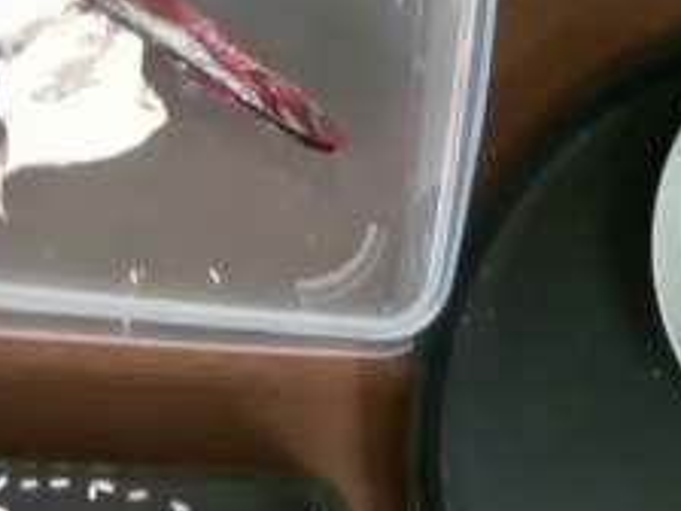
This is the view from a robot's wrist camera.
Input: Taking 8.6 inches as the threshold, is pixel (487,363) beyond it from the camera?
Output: Yes
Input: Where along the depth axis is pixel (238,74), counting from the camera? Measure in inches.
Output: 14.1 inches
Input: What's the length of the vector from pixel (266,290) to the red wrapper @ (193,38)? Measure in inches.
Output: 3.8 inches
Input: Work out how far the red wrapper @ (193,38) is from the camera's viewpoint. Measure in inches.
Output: 14.1 inches
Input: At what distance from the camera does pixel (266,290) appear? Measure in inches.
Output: 15.1 inches
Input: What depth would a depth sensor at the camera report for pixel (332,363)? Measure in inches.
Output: 15.1 inches
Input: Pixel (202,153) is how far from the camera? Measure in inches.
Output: 15.4 inches
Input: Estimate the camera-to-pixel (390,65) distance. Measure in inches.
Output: 15.6 inches
